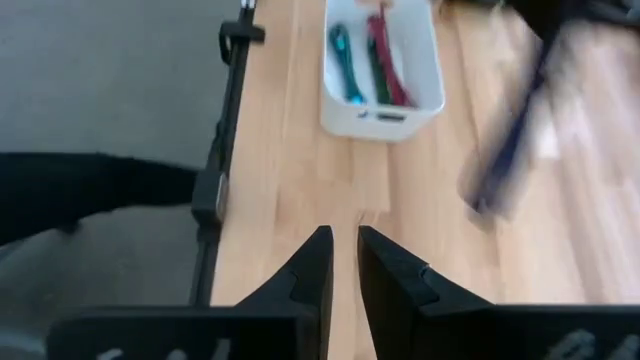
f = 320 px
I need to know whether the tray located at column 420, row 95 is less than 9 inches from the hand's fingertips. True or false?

False.

